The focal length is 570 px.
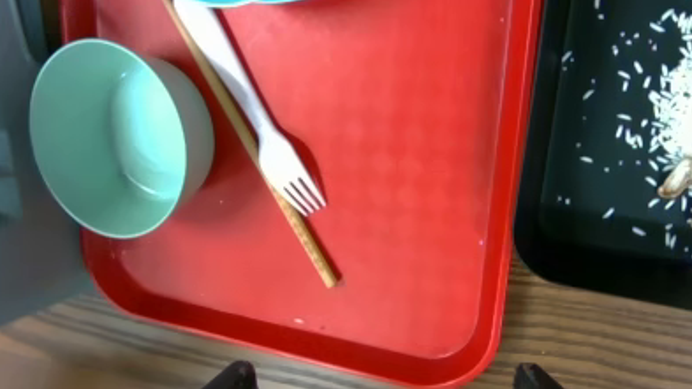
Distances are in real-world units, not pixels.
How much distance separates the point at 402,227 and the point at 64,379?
0.336 meters

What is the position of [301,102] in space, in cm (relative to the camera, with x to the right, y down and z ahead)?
(-2.6, -5.5, 34.2)

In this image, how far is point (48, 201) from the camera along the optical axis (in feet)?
1.332

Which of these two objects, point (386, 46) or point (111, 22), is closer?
point (386, 46)

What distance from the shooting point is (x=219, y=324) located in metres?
0.400

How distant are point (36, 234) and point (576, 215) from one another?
0.349 meters

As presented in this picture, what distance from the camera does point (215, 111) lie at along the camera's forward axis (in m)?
0.366

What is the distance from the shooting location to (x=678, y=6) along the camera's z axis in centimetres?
25.3

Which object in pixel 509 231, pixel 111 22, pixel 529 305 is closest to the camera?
pixel 509 231

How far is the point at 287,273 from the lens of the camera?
1.236 ft

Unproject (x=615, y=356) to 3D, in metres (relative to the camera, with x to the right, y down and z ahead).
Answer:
(0.150, 0.090, 0.309)

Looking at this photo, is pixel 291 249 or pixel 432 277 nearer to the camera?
pixel 432 277

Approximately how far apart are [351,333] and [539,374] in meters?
0.292

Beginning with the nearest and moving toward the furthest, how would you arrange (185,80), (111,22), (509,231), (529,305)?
(509,231) < (529,305) < (185,80) < (111,22)

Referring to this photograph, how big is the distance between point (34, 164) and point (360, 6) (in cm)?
24.4

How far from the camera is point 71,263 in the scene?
0.429 m

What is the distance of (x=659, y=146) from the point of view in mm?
271

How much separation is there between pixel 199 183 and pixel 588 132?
231 millimetres

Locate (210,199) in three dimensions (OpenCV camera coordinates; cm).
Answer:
(-8.9, 0.3, 38.6)

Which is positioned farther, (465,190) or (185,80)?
(185,80)

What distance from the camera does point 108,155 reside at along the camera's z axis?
15.65 inches

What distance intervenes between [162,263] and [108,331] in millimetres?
88

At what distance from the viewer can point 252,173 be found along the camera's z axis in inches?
14.48
